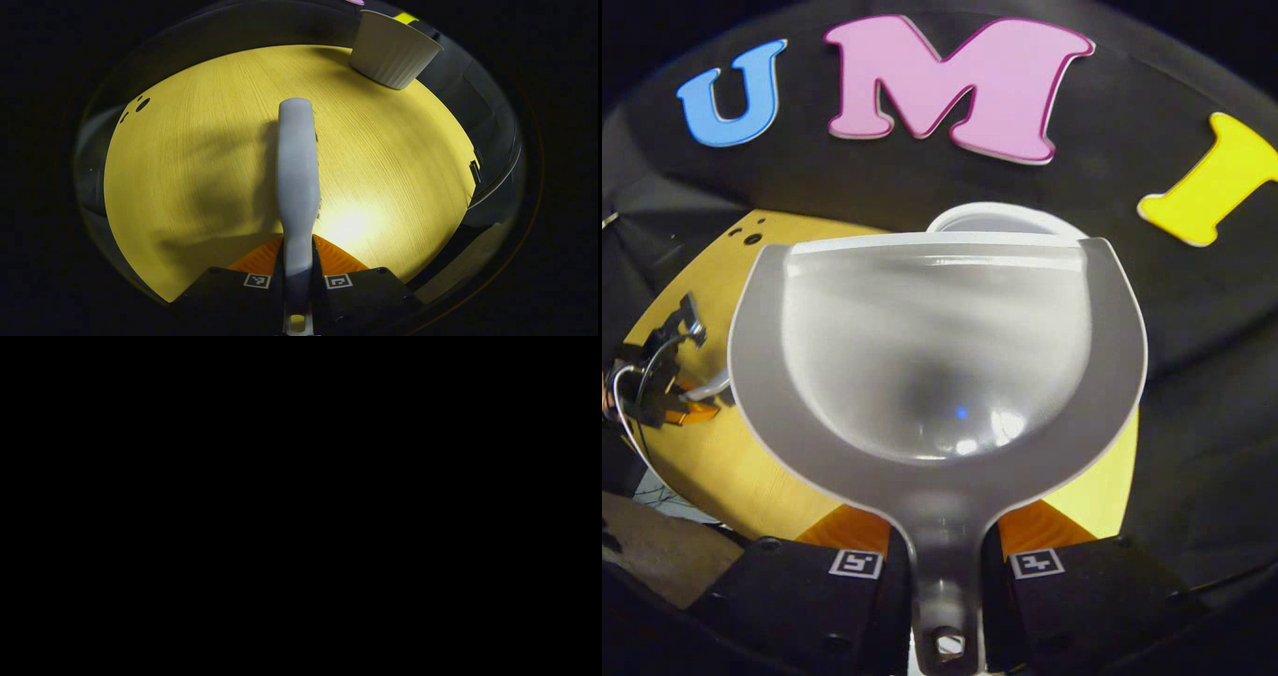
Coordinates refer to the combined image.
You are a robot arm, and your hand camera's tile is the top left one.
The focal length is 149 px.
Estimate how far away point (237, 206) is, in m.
0.143
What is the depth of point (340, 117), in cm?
19.5
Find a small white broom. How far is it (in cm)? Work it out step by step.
Pixel: (296, 169)
Edge pixels: (280, 217), (317, 216)
Size in the image = √((317 - 280)² + (217 - 216)²) = 37 px
Real size ≈ 2.8 cm
Depth = focal length × real size / size in the image = 149 × 2.8 / 37 = 11.3 cm
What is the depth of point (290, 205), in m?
0.111
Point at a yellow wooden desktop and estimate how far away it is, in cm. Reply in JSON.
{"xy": [187, 163], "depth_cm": 15.0}
